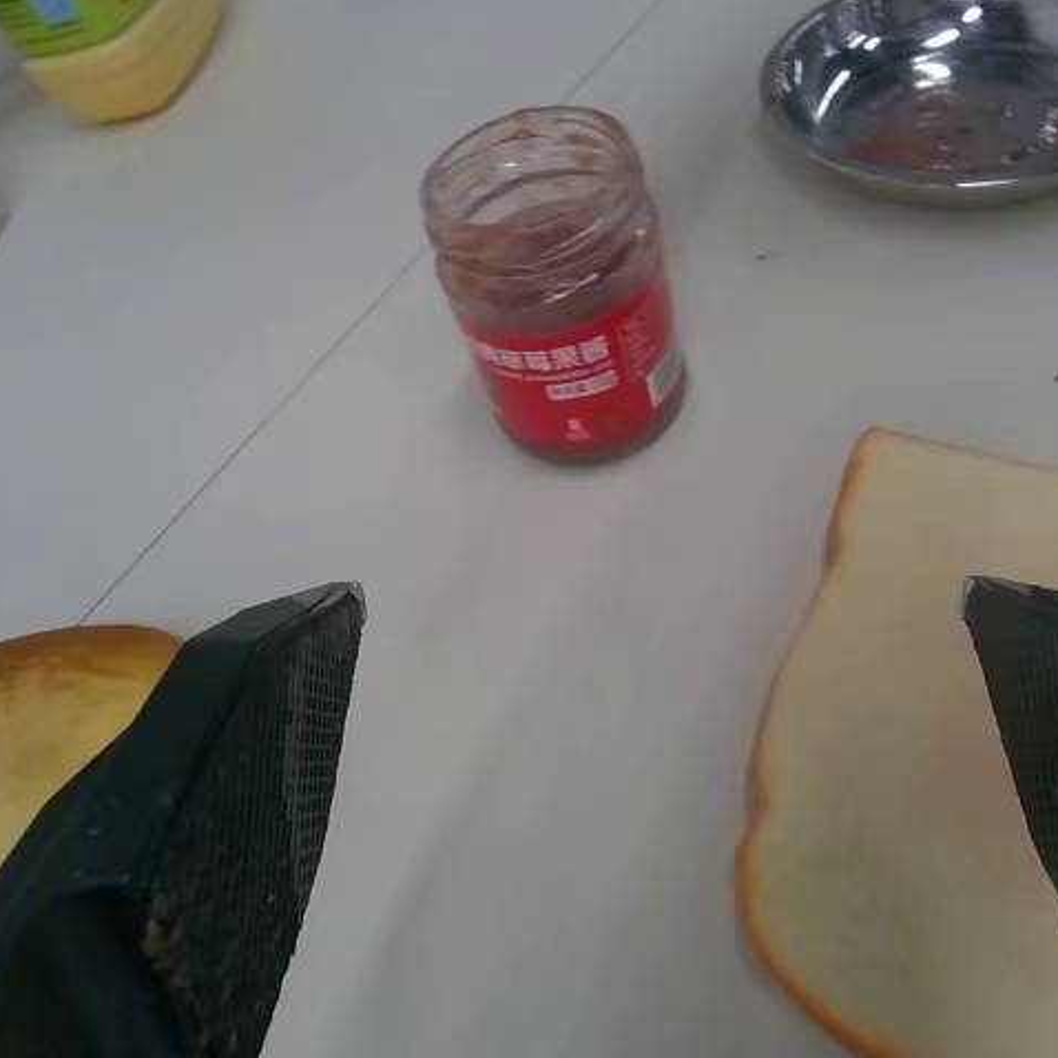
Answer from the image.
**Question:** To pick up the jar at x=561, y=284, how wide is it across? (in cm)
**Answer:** 5.3 centimeters

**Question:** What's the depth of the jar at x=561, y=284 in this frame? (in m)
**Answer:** 0.200 meters

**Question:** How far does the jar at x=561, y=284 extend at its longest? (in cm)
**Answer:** 9.0 centimeters

